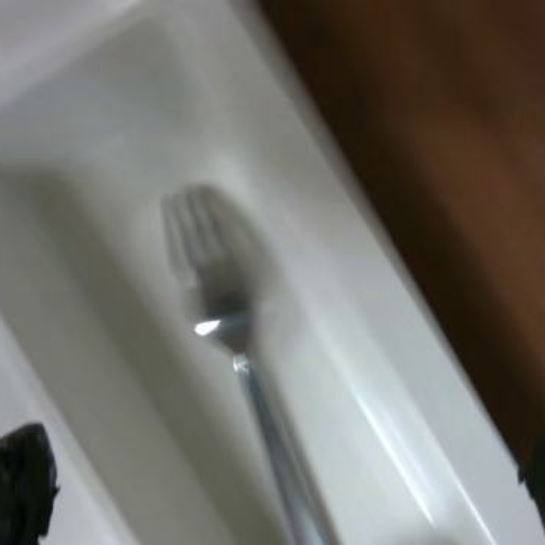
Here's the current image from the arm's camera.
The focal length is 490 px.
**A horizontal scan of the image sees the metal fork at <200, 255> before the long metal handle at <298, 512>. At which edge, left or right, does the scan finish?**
right

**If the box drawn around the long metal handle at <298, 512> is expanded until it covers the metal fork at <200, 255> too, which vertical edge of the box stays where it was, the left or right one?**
right

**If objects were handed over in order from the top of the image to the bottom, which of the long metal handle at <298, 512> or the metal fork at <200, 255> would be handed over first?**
the metal fork

